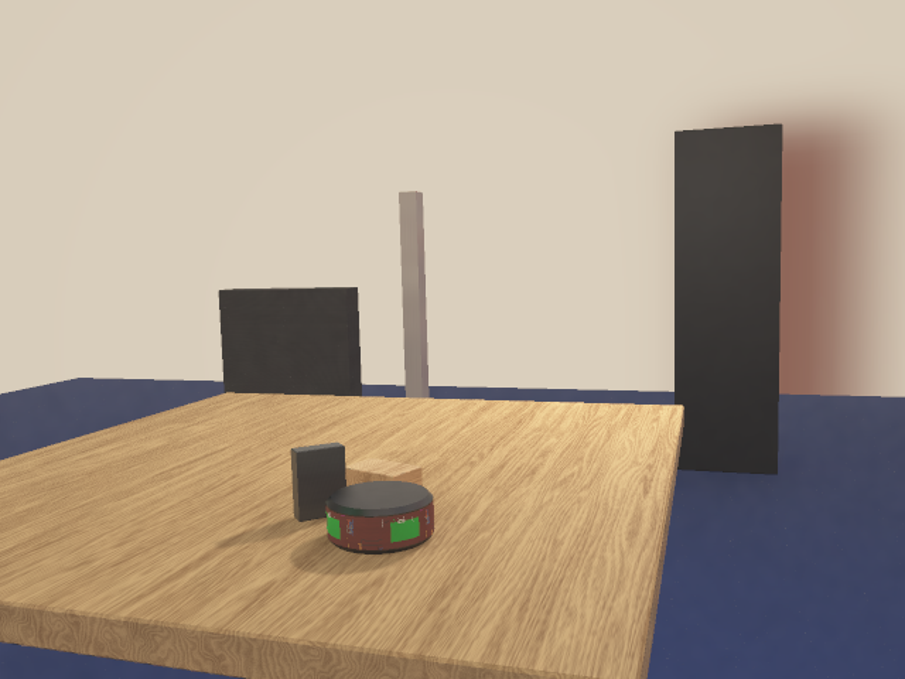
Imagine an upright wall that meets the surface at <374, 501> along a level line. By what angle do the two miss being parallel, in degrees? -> 90
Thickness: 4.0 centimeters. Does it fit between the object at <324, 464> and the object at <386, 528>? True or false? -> False.
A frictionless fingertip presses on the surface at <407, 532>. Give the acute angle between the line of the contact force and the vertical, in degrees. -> 90
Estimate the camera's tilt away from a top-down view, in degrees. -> 84
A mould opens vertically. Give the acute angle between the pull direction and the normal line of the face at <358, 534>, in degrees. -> 90
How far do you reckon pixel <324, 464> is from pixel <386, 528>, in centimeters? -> 11.4
